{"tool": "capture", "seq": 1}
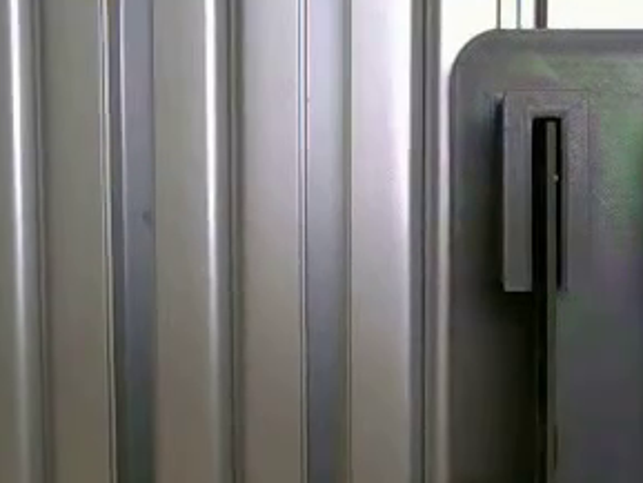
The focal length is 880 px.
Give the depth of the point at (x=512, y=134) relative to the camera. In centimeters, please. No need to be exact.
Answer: The point at (x=512, y=134) sits about 15 cm away.
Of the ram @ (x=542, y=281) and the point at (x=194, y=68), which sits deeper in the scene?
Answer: Farther: the point at (x=194, y=68)
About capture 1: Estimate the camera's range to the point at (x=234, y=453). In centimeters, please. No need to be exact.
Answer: The depth is 19 cm.
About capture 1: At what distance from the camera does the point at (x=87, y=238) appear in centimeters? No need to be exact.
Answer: It's 19 cm away.
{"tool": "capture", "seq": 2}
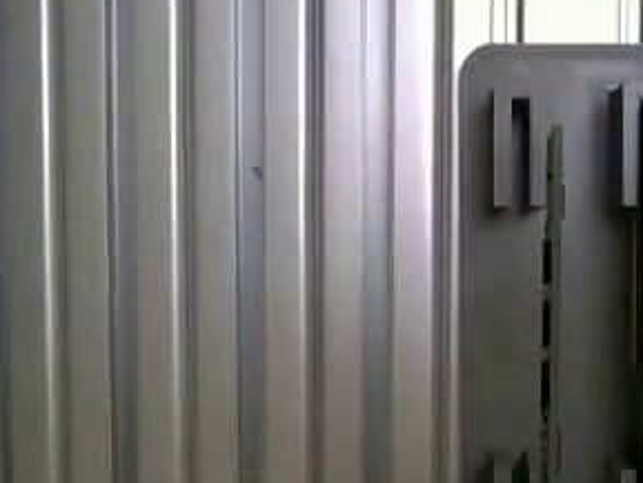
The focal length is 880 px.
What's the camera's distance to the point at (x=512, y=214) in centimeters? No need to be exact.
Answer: It's about 26 cm away.
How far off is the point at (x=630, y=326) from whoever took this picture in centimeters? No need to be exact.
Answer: 25 cm, roughly.
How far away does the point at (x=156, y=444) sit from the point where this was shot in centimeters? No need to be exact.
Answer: 29 cm from the camera.
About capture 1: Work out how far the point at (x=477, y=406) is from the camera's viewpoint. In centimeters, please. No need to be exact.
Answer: 17 cm or so.
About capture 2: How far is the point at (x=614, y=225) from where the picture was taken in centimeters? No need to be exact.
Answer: Maybe 26 cm.
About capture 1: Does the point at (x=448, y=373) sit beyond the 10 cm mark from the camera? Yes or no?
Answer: yes
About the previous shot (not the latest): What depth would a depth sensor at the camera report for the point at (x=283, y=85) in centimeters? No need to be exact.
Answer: Looks like 18 cm.
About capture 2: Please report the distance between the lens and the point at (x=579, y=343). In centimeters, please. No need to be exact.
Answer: Approximately 26 cm.
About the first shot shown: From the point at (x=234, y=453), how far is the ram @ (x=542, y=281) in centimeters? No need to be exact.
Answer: About 8 cm apart.
